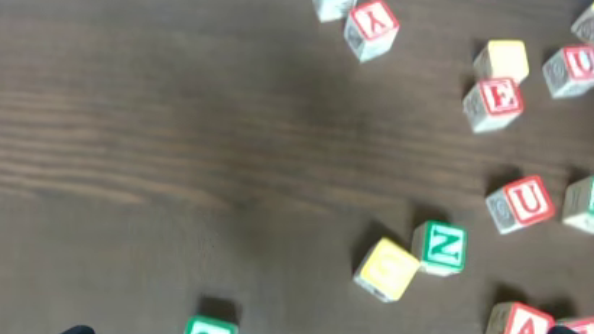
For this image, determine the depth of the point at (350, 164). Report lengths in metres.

I'd say 0.358m.

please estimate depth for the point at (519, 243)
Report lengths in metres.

Around 0.344m.

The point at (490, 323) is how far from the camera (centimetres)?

Roughly 32.0cm.

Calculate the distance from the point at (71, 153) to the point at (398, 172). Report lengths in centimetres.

I'd say 24.2cm.

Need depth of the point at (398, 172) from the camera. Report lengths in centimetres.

The point at (398, 172) sits about 35.7cm away.

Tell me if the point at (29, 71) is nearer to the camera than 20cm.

No.

